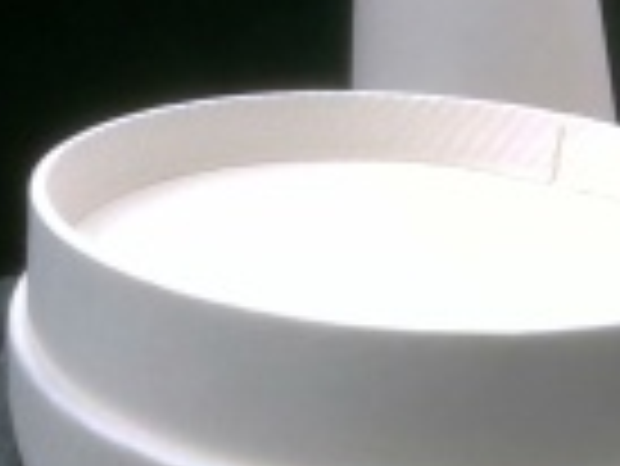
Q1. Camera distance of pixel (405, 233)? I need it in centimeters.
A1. From the viewpoint of this photo, pixel (405, 233) is 8 centimeters away.

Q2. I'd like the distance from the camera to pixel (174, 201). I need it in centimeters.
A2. The depth of pixel (174, 201) is 9 centimeters.

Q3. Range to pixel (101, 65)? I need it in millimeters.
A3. The z-distance from the camera to pixel (101, 65) is 1323 millimeters.

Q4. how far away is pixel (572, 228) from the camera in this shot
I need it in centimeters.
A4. Measured from the camera, pixel (572, 228) is 8 centimeters away.

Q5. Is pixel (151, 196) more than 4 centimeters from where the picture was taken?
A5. yes

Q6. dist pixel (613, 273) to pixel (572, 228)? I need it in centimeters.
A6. The vector from pixel (613, 273) to pixel (572, 228) has a length of 1 centimeter.

